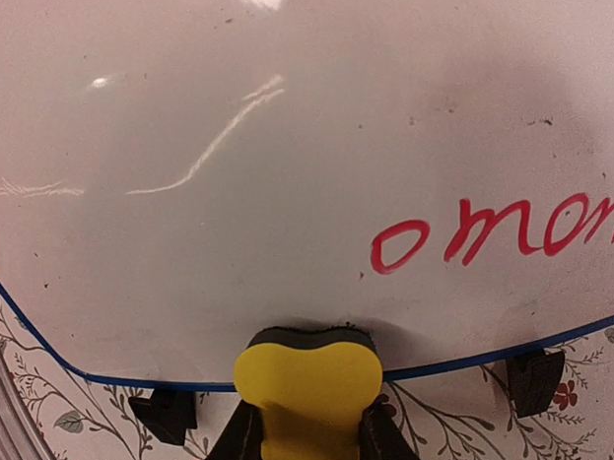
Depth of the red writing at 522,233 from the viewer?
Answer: Depth: 7.5 cm.
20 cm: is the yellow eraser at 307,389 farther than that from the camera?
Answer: no
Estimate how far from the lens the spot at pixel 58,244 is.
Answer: Roughly 8.6 cm.
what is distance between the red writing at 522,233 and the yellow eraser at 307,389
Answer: It's about 6.9 cm.
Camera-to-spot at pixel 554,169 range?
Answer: Estimated at 6.5 cm.
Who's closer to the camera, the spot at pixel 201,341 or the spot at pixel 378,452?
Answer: The spot at pixel 378,452 is closer.
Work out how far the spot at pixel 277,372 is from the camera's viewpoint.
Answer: Maybe 8.0 cm.
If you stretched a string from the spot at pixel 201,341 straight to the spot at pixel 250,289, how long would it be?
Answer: Somewhere around 3.2 cm.
